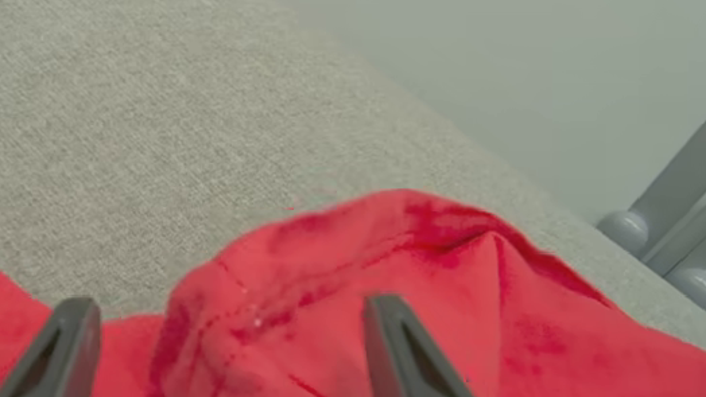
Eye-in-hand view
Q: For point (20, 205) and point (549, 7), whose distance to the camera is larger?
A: Point (549, 7) is farther.
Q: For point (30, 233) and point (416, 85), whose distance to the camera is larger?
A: Point (416, 85) is farther.
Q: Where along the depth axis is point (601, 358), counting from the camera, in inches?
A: That's 8.1 inches.
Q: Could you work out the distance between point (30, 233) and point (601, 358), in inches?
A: Close to 6.7 inches.
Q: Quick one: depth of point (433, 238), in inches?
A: Around 7.7 inches.
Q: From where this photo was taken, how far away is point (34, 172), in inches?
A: Looks like 8.1 inches.
